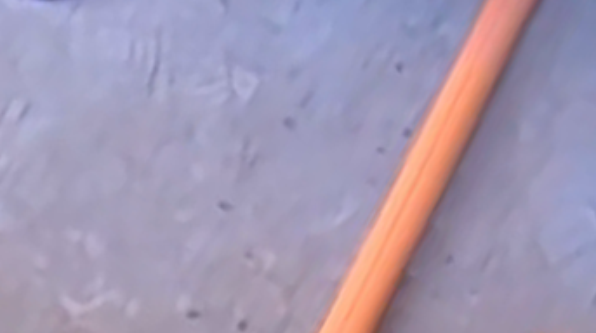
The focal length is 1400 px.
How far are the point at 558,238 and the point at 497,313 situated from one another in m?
0.06

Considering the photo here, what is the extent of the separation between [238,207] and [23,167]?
4.97 inches

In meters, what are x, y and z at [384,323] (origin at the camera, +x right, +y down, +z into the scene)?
(0.047, 0.085, 0.753)

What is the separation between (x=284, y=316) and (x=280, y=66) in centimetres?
14.7

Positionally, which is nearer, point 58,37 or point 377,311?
point 377,311

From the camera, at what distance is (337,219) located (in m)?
0.78

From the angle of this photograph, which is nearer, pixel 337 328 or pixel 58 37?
pixel 337 328

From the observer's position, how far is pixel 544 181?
78.5cm

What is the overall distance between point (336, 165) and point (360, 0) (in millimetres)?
103

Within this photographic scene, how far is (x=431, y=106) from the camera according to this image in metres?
0.78

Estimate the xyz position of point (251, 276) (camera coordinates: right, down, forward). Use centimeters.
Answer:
(-2.6, 6.1, 77.0)

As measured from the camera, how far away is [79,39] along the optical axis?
32.38 inches

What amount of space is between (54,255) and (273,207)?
0.410ft

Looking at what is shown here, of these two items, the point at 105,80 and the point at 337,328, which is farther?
the point at 105,80

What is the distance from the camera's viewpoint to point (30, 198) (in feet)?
2.60

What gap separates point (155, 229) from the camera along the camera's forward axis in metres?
0.79

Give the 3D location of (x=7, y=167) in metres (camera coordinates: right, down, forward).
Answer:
(-0.166, 0.001, 0.802)

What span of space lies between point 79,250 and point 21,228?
3.4cm

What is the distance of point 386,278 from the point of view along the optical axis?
74.2cm

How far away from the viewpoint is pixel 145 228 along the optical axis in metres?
0.79

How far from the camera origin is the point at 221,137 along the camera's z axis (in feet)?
2.61
